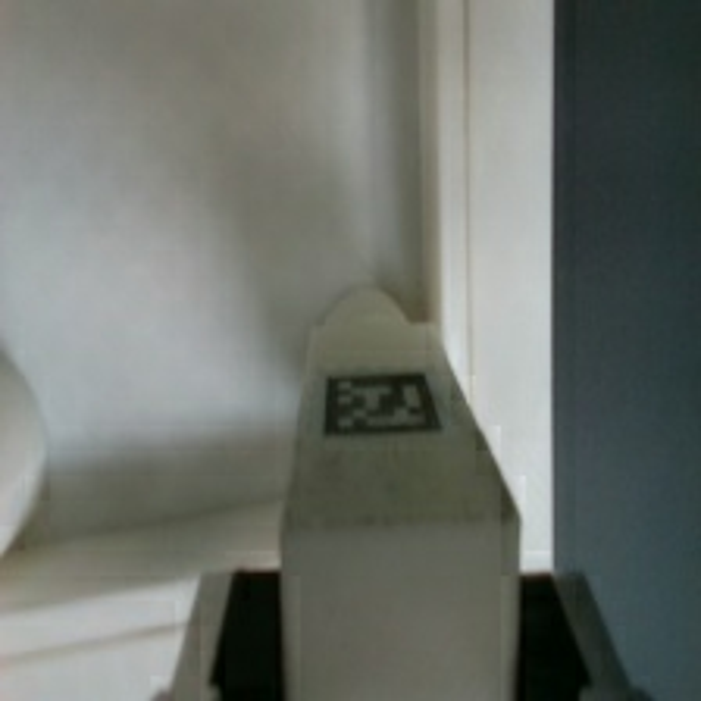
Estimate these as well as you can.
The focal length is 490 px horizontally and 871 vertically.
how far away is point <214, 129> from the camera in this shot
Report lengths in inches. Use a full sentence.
From where the picture was taken, point <214, 129> is about 5.6 in away.
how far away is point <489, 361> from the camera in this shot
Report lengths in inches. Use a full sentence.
From where the picture was taken, point <489, 361> is about 5.0 in away.
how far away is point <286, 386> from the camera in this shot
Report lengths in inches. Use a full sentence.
From where the picture was taken, point <286, 386> is about 6.0 in away.
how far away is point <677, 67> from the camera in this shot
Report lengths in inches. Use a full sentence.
From where the picture was taken, point <677, 67> is about 5.9 in away.
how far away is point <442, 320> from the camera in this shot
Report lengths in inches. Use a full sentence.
From where the picture was taken, point <442, 320> is about 5.0 in away.
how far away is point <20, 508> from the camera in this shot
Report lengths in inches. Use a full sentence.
From where the picture was taken, point <20, 508> is about 5.3 in away.
